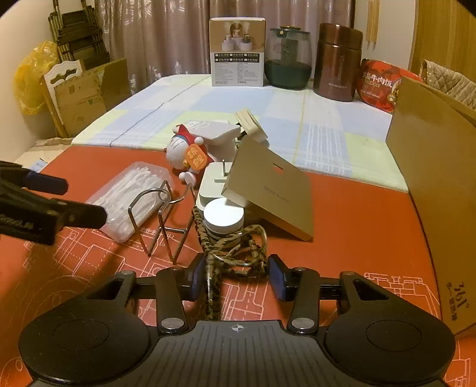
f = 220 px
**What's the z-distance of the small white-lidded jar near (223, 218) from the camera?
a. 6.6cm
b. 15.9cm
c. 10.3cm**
b

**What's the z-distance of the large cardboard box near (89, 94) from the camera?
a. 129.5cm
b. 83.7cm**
b

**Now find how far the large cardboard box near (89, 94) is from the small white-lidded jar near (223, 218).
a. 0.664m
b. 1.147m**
b

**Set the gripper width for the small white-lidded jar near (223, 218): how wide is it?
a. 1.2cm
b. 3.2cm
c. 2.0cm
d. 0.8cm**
b

